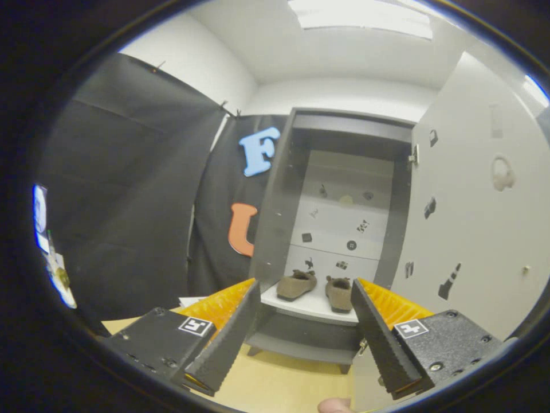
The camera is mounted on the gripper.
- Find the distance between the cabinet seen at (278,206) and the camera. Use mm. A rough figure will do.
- 559 millimeters
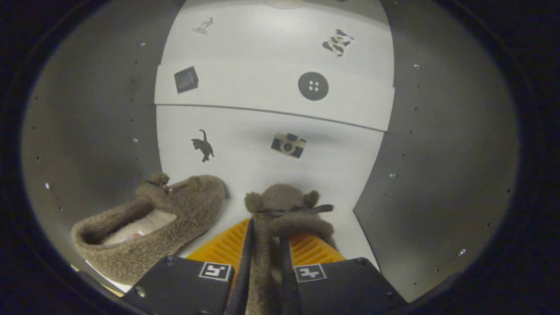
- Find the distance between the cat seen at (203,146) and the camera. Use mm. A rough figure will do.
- 220 millimeters
